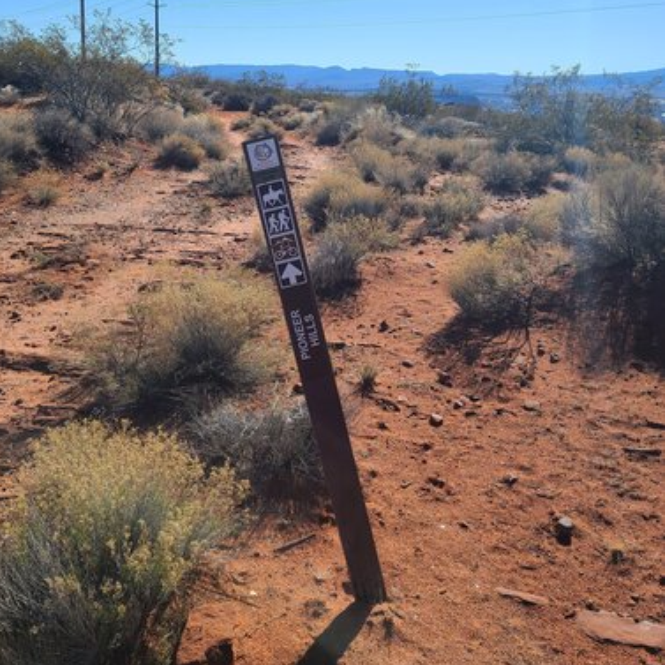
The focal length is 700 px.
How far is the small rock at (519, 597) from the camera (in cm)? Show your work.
Edge pixels: (496, 591), (548, 604)
Actual size ~ 27.3 cm
Size in pixels = sqrt((548 - 496)**2 + (604 - 591)**2) = 54 px
Depth = focal length * actual size / size in pixels = 700 * 27.3 / 54 = 353.9 cm
